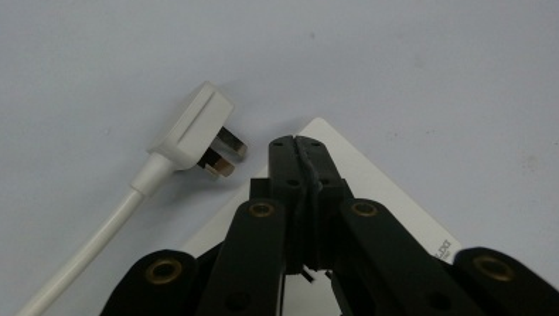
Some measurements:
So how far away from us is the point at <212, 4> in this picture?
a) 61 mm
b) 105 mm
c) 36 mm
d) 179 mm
d)
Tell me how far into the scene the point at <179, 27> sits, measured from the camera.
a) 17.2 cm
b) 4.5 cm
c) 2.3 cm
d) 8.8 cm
a)
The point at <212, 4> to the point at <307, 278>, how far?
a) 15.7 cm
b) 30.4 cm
a)
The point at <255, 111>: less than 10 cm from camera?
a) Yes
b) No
b)
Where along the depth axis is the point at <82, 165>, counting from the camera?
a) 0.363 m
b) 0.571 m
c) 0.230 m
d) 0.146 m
d)
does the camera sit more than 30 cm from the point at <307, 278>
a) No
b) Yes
a)
